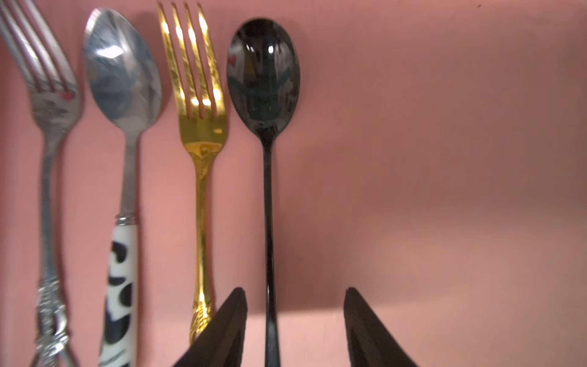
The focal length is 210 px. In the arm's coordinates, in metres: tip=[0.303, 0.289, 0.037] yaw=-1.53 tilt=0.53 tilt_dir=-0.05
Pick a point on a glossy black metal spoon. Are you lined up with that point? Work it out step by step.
Glossy black metal spoon: pixel (263, 66)
Where the gripper would land: (292, 278)
Error right in the picture ≈ -0.017 m
Error up in the picture ≈ 0.106 m
Picture right, in the arm's axes = (cos(yaw), sin(yaw)) = (cos(-1.53), sin(-1.53)) = (0.041, -0.999)
Picture up, in the arm's axes = (-sin(yaw), cos(yaw)) = (0.999, 0.041)
Move = error right · picture right + error up · picture up = -0.017 · (0.041, -0.999) + 0.106 · (0.999, 0.041) = (0.105, 0.021) m
Goal = tip + move = (0.303, 0.289) + (0.105, 0.021) = (0.408, 0.310) m
Distance to move = √(0.105² + 0.021²) = 0.107 m
Lined up (within 0.02 m)? 0.107 ≥ 0.02, so no
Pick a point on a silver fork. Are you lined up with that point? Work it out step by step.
Silver fork: pixel (52, 86)
Where the gripper would land: (292, 278)
Error right in the picture ≈ -0.132 m
Error up in the picture ≈ 0.098 m
Picture right, in the arm's axes = (cos(yaw), sin(yaw)) = (cos(-1.53), sin(-1.53)) = (0.041, -0.999)
Picture up, in the arm's axes = (-sin(yaw), cos(yaw)) = (0.999, 0.041)
Move = error right · picture right + error up · picture up = -0.132 · (0.041, -0.999) + 0.098 · (0.999, 0.041) = (0.092, 0.136) m
Goal = tip + move = (0.303, 0.289) + (0.092, 0.136) = (0.395, 0.425) m
Distance to move = √(0.092² + 0.136²) = 0.164 m
Lined up (within 0.02 m)? 0.164 ≥ 0.02, so no
